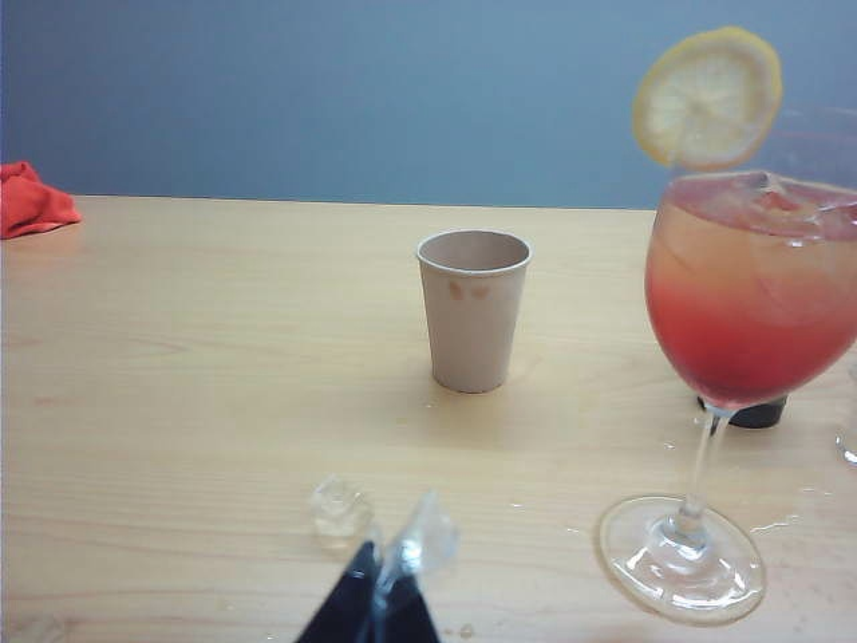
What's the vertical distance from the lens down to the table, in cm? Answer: The camera is at 23.5 cm.
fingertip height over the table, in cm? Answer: The drop is 15.7 cm.
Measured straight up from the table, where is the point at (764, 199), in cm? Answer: Its height is 17.8 cm.
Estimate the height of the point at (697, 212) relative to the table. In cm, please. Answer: Its height is 17.3 cm.
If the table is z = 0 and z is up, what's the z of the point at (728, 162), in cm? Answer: It's 18.5 cm up.
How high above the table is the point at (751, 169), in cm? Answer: It's 18.2 cm up.
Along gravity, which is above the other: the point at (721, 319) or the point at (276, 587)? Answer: The point at (721, 319) is higher.
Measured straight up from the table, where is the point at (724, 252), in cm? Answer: It's 16.4 cm up.
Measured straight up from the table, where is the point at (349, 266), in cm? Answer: Its height is 0.0 cm.
